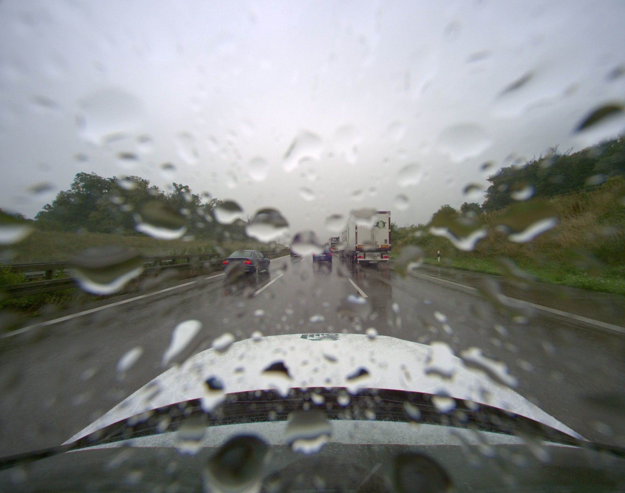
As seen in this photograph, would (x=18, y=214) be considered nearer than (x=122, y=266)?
No

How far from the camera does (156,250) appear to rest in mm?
46660

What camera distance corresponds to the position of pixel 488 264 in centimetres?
1330

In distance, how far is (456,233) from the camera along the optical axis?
85.6 feet

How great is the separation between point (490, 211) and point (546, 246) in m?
12.5

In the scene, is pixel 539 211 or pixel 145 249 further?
pixel 145 249

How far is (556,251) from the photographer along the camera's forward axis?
1254 cm

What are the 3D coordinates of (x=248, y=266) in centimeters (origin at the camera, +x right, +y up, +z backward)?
(-342, -108, -1177)

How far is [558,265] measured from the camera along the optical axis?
1160cm

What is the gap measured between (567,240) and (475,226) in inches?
467

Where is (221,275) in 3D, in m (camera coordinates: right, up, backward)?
(-5.43, -1.70, -13.31)

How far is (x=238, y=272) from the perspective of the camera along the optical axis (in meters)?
11.7

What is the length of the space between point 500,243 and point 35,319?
76.7 feet

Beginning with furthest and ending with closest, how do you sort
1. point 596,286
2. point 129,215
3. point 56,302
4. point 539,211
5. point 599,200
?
point 129,215 → point 539,211 → point 599,200 → point 596,286 → point 56,302

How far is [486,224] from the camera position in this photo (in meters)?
23.8

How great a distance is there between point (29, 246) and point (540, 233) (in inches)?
1990

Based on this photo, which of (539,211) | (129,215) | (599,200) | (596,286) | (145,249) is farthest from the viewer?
(129,215)

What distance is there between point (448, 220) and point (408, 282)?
2217 centimetres

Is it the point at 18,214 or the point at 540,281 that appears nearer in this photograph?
the point at 540,281

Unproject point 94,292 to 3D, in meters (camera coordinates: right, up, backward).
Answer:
(-7.54, -1.60, -7.92)

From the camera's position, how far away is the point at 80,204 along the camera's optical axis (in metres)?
75.2

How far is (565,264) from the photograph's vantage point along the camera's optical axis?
11.4m

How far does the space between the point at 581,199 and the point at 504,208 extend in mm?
7872
